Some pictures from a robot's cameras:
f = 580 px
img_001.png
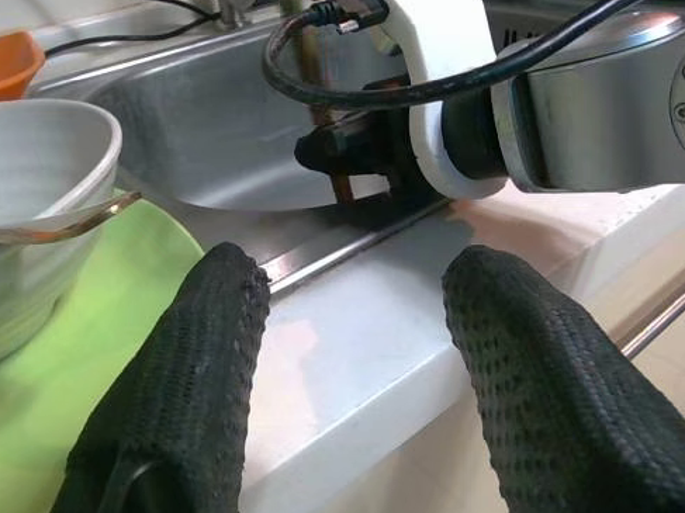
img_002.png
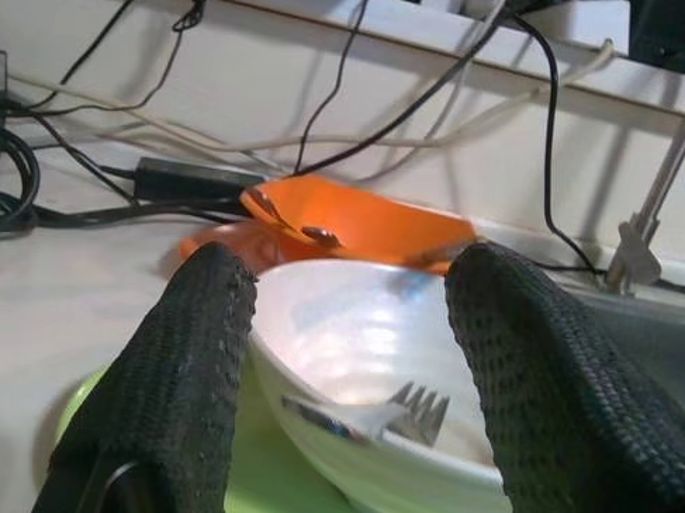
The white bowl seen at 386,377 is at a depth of 29 centimeters.
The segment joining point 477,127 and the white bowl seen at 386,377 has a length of 43 centimeters.
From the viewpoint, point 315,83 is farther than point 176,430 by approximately 53 centimeters.
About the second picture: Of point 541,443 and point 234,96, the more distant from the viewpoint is point 234,96.
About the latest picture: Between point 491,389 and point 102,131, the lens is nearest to point 491,389.
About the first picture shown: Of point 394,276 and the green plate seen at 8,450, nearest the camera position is the green plate seen at 8,450.
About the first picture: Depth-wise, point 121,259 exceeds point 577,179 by 4 centimeters.
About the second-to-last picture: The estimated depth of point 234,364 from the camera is 8 centimeters.
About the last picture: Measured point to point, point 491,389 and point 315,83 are 55 centimeters apart.
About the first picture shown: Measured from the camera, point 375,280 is 25 centimeters away.
